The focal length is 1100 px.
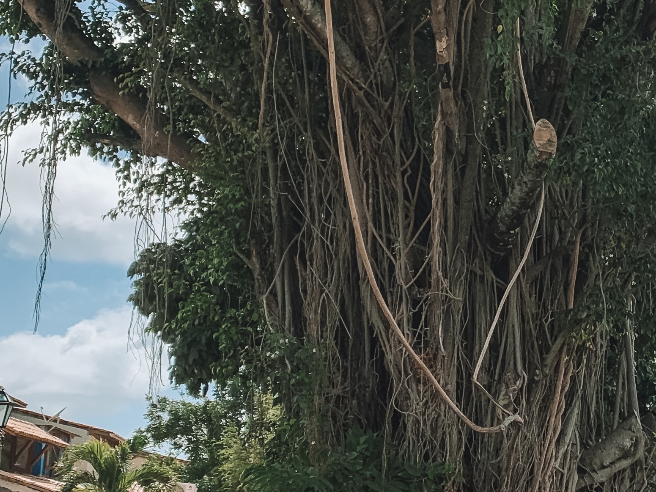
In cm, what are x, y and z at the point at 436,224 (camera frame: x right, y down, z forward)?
(77, -15, 778)

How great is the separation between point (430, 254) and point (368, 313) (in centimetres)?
65

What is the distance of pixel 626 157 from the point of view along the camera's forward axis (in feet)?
24.9

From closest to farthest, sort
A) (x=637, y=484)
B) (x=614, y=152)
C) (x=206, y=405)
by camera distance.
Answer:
1. (x=614, y=152)
2. (x=637, y=484)
3. (x=206, y=405)

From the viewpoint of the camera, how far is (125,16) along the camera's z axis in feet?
35.5

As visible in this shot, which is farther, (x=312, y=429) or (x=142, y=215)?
(x=142, y=215)

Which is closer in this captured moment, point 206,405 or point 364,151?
point 364,151

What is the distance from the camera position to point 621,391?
890 centimetres

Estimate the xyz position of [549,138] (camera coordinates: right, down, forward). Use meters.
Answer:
(1.48, -0.72, 7.30)

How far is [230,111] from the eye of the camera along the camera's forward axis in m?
9.33

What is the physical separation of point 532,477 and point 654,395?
273 cm

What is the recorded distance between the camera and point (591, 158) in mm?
7566

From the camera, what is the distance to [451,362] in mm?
7715

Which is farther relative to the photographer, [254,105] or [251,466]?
[254,105]

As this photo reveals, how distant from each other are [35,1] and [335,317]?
3.91 m

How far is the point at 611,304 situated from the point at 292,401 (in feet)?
8.34

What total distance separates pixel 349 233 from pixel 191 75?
232cm

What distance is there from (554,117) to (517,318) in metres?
1.59

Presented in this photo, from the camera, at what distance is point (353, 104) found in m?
8.16

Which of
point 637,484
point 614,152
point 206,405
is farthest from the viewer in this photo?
point 206,405

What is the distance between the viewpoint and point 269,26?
8.42 metres

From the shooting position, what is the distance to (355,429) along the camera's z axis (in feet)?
25.9

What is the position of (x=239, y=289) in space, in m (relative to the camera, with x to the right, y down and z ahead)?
(-0.80, 0.42, 10.46)
